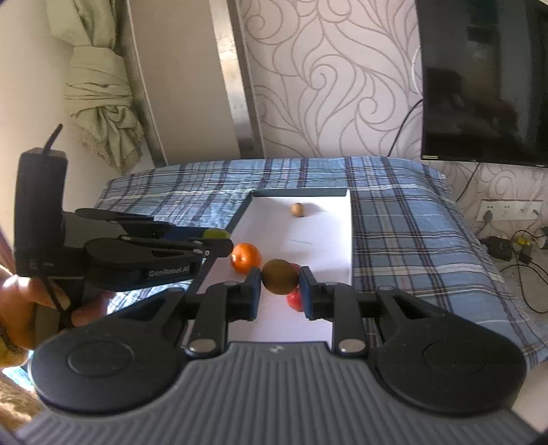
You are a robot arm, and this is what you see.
distance camera the spot at pixel column 357, row 150
1) 0.117 m
2) 0.700 m
3) 0.385 m
4) 0.212 m
2

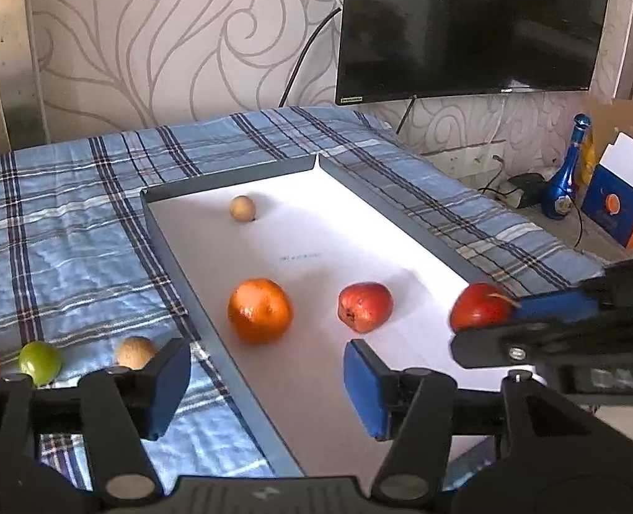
distance camera the spot at pixel column 528, row 56
1) 0.210 m
2) 0.924 m
3) 1.937 m
4) 0.441 m
2

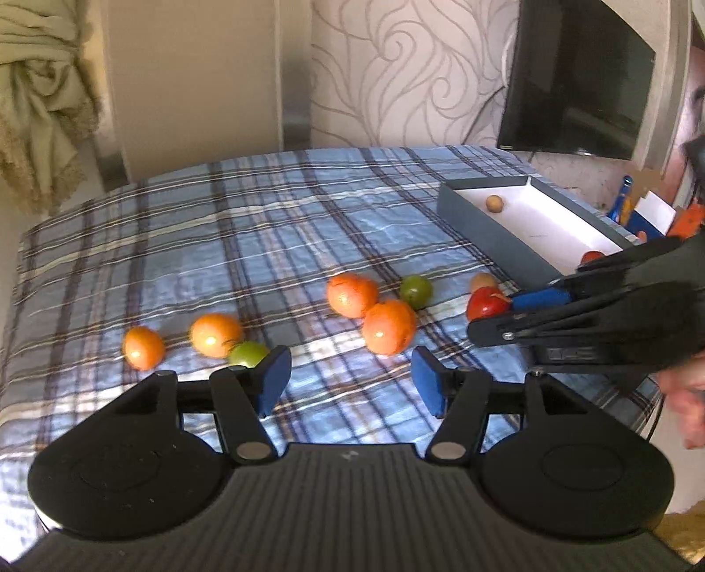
distance camera the spot at pixel column 427, row 170
1) 0.965 m
2) 0.504 m
3) 0.263 m
2

